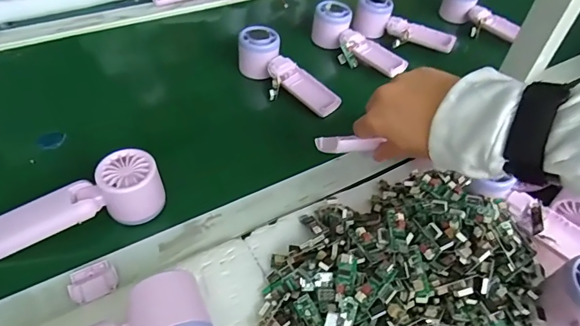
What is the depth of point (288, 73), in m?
0.561
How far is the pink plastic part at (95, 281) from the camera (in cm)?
37.1
